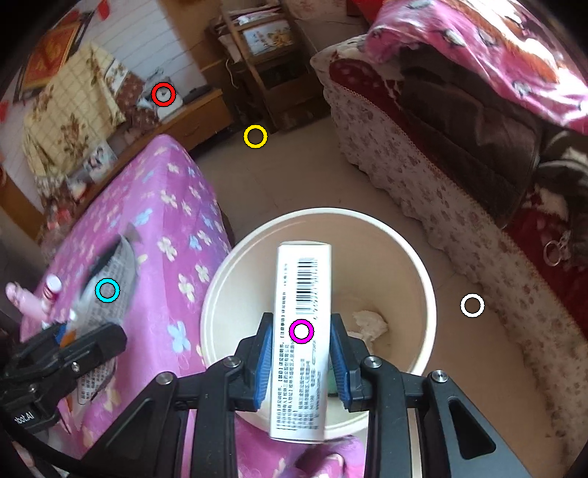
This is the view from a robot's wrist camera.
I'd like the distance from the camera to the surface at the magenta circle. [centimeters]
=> About 9.5 cm
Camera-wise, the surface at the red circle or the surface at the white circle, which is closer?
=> The surface at the white circle
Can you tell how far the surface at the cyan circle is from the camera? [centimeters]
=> About 21.6 cm
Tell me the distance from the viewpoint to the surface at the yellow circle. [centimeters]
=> About 126.4 cm
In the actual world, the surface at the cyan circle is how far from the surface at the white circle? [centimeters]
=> About 74.7 cm
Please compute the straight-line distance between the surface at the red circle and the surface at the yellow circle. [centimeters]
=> About 76.1 cm
